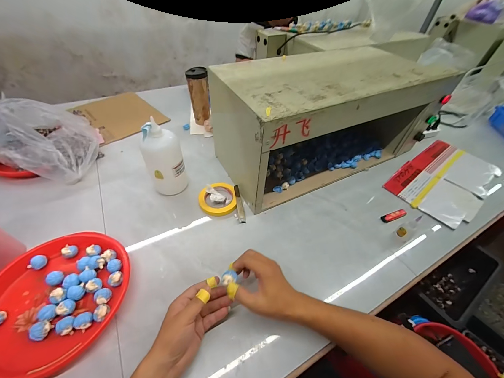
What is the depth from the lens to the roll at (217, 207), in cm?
60.7
